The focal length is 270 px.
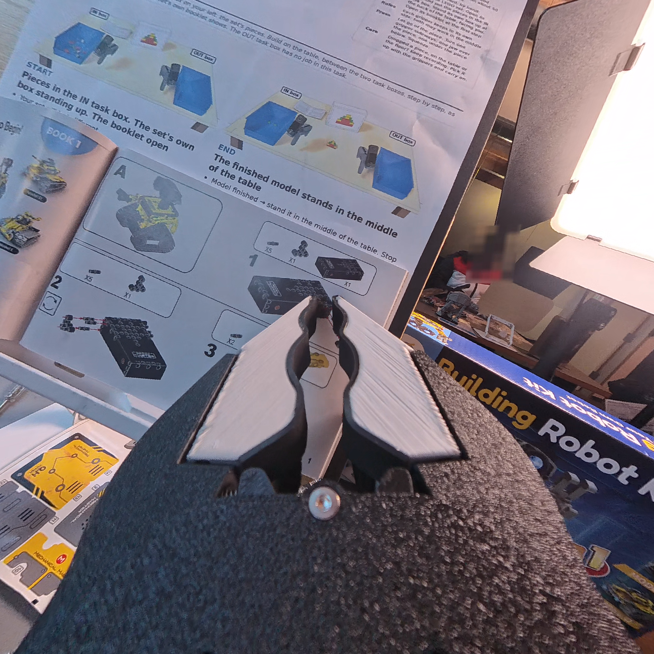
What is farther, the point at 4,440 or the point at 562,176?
the point at 562,176

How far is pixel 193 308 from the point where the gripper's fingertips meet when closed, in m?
0.075

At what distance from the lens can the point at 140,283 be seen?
0.155 meters

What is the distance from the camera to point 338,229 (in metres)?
0.160

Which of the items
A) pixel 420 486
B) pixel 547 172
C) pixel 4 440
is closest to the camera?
pixel 420 486

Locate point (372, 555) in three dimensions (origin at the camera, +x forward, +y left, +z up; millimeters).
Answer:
(45, -7, -38)

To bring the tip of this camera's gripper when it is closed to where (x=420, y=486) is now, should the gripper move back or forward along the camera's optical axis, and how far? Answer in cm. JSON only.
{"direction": "back", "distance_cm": 9.3}

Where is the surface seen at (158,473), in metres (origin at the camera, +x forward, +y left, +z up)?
(0.060, 0.037, -0.032)

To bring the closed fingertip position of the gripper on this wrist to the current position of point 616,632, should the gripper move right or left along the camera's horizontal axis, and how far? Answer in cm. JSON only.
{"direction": "right", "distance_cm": 4.3}

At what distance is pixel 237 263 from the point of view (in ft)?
0.513

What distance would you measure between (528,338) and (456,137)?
1844 millimetres

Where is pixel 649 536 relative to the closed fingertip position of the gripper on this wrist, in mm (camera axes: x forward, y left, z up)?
(61, -252, -178)

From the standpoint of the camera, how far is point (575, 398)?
0.255 metres

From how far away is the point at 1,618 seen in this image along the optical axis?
0.568 ft

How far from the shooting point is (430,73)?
172 mm

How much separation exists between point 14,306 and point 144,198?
0.300 ft

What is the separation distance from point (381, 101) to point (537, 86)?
162 millimetres

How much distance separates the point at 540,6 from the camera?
0.198m

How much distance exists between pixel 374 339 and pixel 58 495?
0.305 m

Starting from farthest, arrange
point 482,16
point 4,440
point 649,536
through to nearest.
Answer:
point 4,440 > point 649,536 > point 482,16

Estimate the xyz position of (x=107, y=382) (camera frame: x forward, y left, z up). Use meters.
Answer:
(0.152, 0.122, -0.030)

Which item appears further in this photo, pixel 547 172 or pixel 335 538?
pixel 547 172

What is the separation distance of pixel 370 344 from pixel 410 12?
23.6 centimetres

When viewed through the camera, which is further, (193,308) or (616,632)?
(193,308)

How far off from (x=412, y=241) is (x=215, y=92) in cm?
15.0

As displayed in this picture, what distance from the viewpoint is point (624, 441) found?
21.4cm

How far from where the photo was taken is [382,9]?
0.182m
